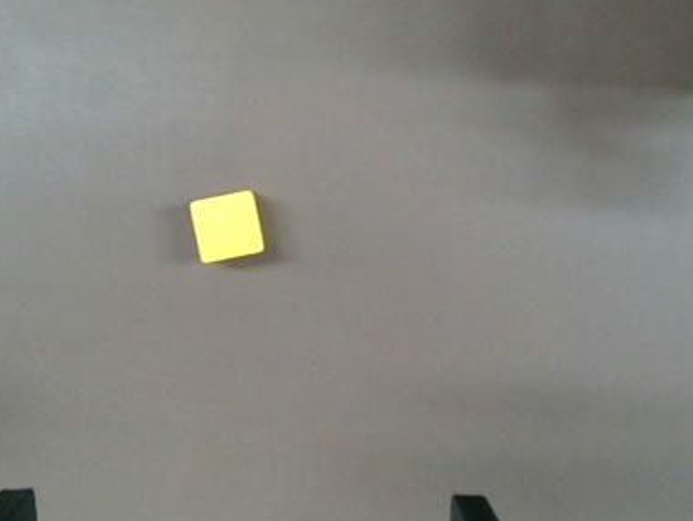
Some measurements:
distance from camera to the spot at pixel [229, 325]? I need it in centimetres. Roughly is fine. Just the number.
60
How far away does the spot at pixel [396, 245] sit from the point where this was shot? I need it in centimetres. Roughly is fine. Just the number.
61
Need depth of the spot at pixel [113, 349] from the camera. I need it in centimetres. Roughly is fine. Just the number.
60
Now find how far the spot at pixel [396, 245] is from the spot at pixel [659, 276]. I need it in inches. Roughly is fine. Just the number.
9
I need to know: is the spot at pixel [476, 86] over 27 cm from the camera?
Yes
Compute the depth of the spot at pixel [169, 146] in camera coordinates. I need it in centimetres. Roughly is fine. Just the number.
59
